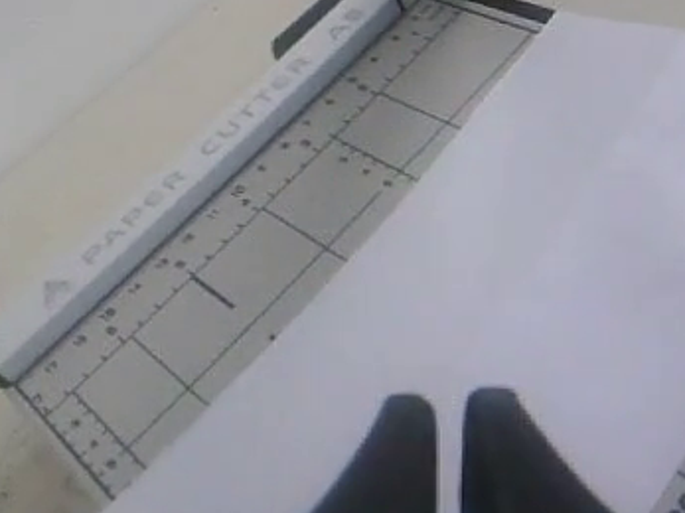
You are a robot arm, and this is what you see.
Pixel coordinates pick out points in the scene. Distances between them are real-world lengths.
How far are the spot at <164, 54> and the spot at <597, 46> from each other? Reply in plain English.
I get 23.4 centimeters.
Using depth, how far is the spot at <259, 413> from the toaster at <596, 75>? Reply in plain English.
I don't see a toaster.
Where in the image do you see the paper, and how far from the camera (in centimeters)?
<610, 243>, 22.5 centimeters
